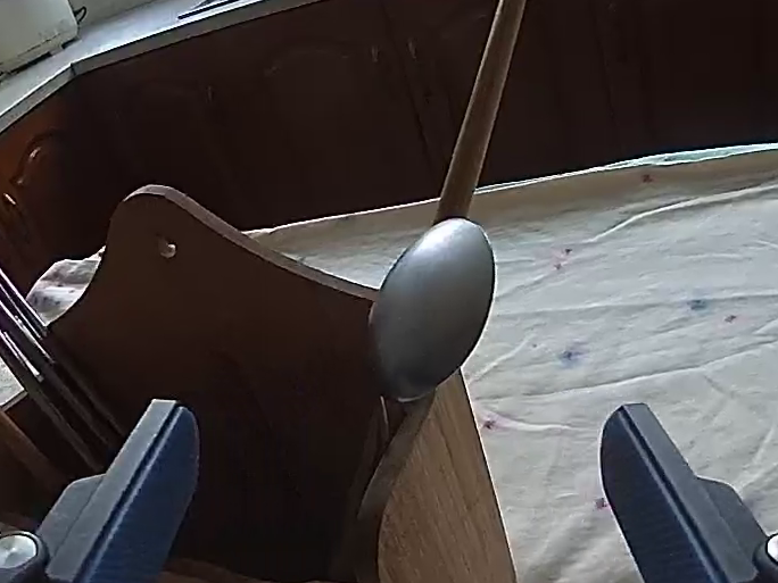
| the spoon @ x=432, y=307 depth from viewpoint | 13.3 cm |
| the spoon @ x=432, y=307 end-to-end length | 3.8 cm |
| the spoon @ x=432, y=307 grip opening | 2.2 cm |
